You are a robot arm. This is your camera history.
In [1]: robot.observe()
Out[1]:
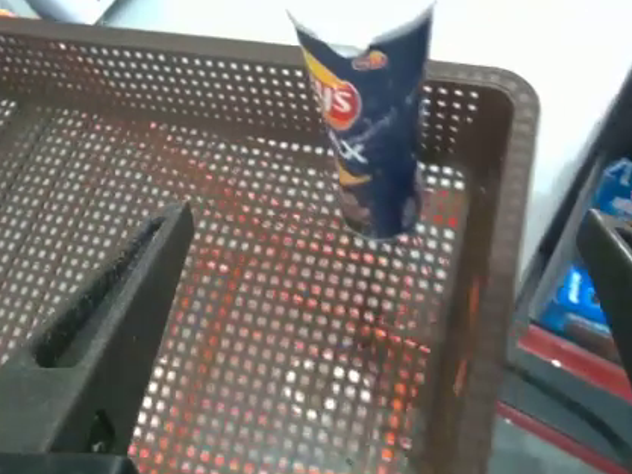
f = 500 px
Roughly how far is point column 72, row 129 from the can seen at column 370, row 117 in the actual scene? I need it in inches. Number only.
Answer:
13.7
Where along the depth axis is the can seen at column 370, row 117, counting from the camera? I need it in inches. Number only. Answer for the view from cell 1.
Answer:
9.1
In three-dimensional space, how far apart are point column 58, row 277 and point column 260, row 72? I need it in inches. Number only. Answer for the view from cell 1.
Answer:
9.1
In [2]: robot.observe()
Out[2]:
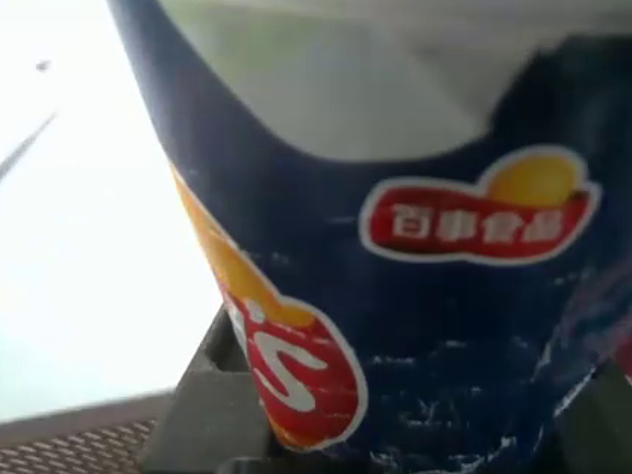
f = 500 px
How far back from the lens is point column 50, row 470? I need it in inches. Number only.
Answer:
13.3
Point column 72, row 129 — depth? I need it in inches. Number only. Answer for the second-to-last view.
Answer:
18.6
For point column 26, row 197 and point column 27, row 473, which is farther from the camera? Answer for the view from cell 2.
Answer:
point column 26, row 197
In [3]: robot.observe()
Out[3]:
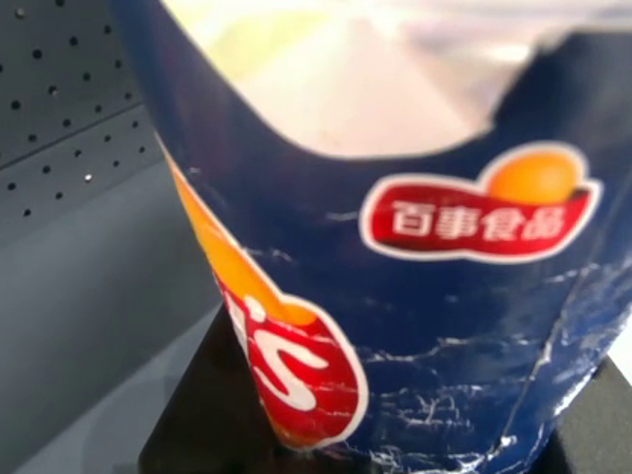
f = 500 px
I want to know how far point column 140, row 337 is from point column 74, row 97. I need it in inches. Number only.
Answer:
6.7
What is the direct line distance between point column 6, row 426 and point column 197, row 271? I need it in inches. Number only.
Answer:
5.4
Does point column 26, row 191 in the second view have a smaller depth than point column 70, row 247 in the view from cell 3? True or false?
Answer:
False
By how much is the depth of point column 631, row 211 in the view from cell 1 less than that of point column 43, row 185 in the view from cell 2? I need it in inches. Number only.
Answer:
53.8
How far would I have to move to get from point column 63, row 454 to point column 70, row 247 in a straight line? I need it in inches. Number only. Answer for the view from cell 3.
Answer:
5.8
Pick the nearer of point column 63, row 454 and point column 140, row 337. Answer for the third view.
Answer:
point column 63, row 454
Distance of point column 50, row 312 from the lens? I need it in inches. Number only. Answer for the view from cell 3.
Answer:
12.3
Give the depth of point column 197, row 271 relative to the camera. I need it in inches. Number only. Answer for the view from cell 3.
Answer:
13.5
